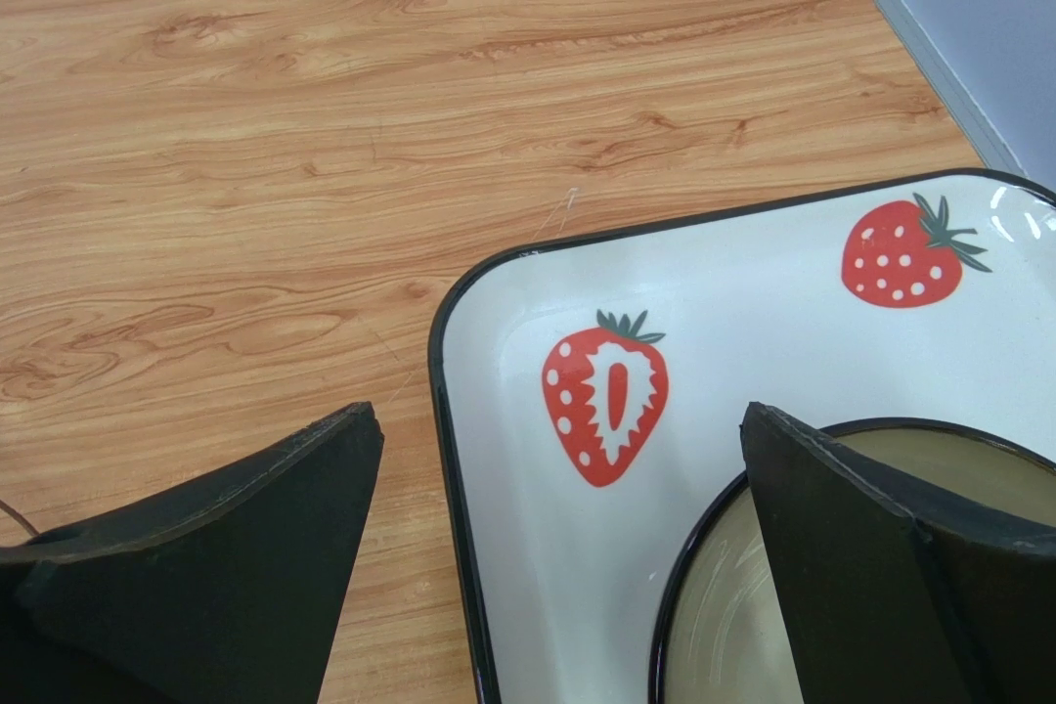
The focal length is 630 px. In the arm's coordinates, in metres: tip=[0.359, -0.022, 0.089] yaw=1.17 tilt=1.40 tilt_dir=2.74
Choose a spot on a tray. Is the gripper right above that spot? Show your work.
Tray: at (1007, 340)
Where the gripper would land: (562, 503)
Error right in the image ~ 0.170 m
Error up in the image ~ 0.062 m
Image right, in the arm's axes = (cos(yaw), sin(yaw)) = (cos(1.17), sin(1.17)) = (0.390, 0.921)
Image up, in the arm's axes = (-sin(yaw), cos(yaw)) = (-0.921, 0.390)
Move = error right * image right + error up * image up = 0.170 * (0.390, 0.921) + 0.062 * (-0.921, 0.390) = (0.009, 0.181) m
New position = tip + move = (0.359, -0.022) + (0.009, 0.181) = (0.368, 0.159) m
Length of the move = sqrt(0.009**2 + 0.181**2) = 0.181 m
Lined up (within 0.02 m)? 0.181 >= 0.02, so no
